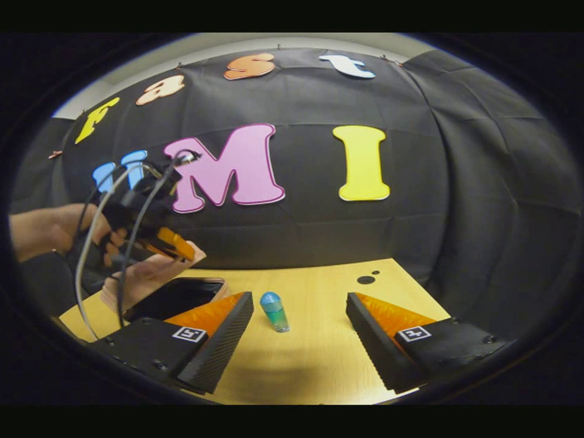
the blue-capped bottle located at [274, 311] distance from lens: 0.280 meters
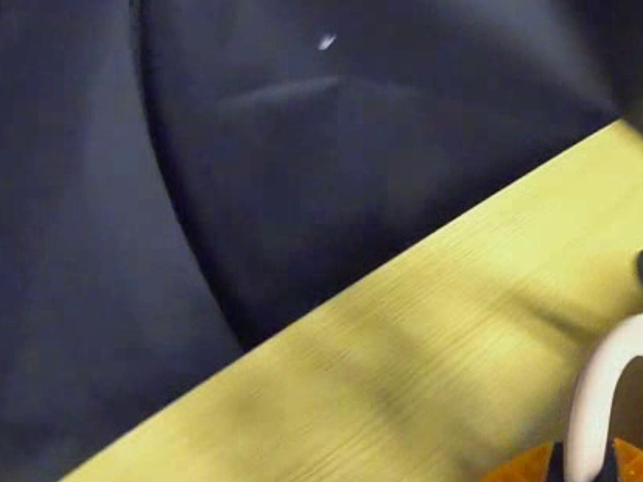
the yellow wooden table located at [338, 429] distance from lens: 0.272 meters
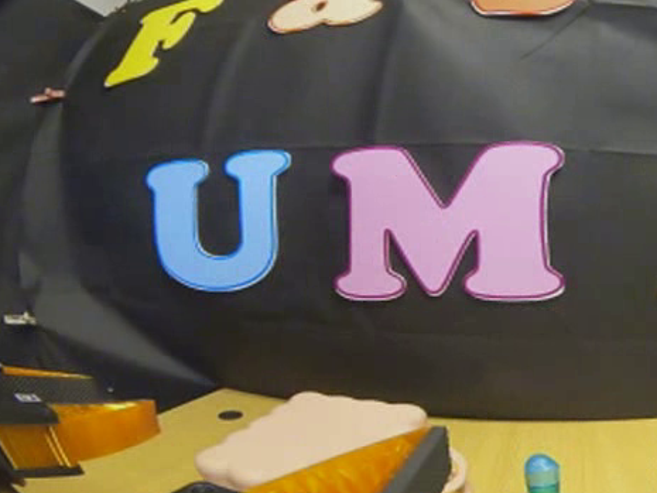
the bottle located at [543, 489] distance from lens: 0.320 meters
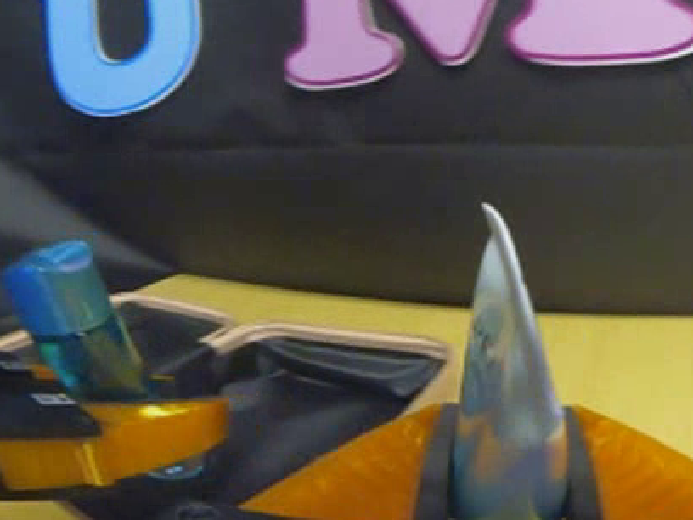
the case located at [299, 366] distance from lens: 0.441 meters
